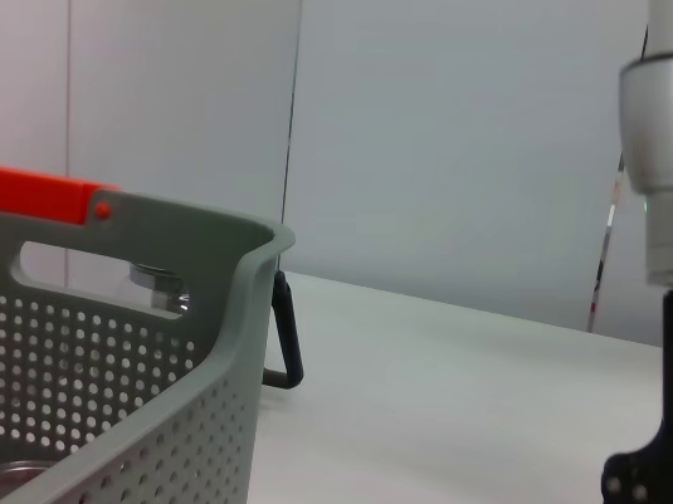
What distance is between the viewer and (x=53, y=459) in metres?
0.452

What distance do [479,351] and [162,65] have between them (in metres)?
0.406

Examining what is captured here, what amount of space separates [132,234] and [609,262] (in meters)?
0.639

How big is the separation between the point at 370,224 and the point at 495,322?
20.0 cm

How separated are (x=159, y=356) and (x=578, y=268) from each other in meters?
0.611

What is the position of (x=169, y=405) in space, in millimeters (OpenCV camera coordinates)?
(-56, 51, 259)

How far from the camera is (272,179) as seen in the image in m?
0.933

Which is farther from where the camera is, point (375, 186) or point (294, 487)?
point (375, 186)

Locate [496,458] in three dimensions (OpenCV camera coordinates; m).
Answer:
(0.117, 0.151, 0.564)

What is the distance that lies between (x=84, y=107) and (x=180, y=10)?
153 millimetres

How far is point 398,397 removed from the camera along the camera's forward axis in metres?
0.645

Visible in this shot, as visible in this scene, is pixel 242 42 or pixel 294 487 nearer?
pixel 294 487

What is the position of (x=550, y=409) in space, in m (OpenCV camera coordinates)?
(0.182, 0.134, 0.655)

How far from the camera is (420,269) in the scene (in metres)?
0.947

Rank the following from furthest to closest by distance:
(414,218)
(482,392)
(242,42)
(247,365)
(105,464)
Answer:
(414,218)
(242,42)
(482,392)
(247,365)
(105,464)

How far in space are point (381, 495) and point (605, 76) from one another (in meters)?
0.558

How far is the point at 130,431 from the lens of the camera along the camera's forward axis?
0.239 metres

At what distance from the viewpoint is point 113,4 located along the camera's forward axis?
1.971ft

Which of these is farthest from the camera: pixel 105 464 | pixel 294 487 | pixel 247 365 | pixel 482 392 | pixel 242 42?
pixel 242 42

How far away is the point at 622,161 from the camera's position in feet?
2.812

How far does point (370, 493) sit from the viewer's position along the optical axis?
503 millimetres

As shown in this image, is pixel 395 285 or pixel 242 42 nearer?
pixel 242 42

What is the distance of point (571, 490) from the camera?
53.1 centimetres
